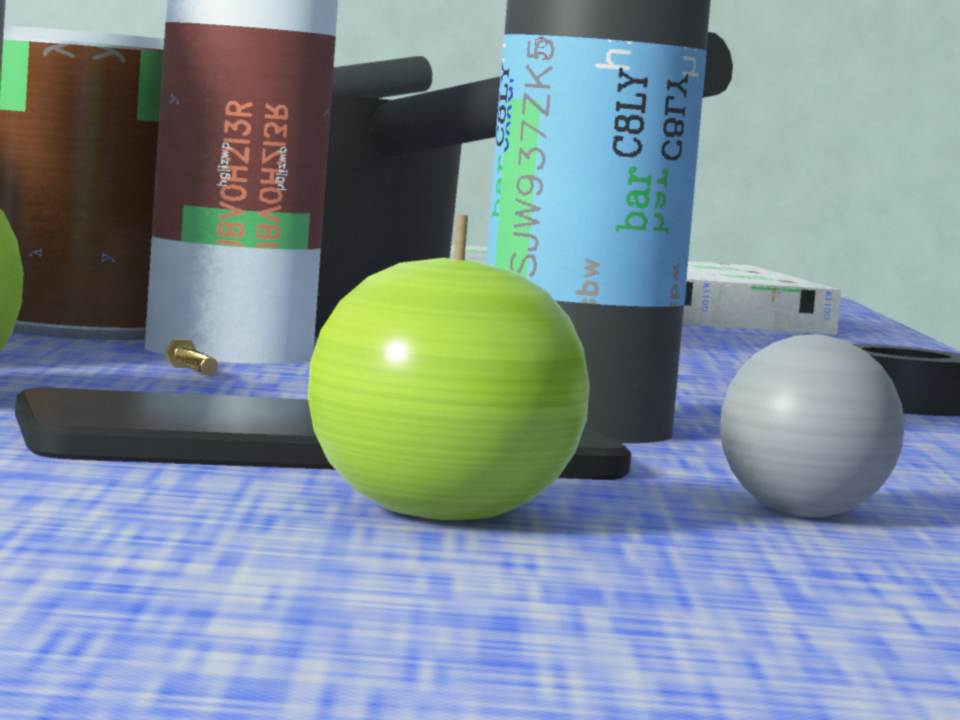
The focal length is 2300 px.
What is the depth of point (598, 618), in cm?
42.4
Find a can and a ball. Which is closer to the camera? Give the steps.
Can: at (80, 177), depth ≈ 81.9 cm
Ball: at (812, 426), depth ≈ 53.5 cm
Depths: 53.5 < 81.9
Answer: ball
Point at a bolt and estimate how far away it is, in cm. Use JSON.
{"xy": [189, 357], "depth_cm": 74.8}
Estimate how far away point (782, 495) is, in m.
0.545
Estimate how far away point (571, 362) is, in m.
0.501
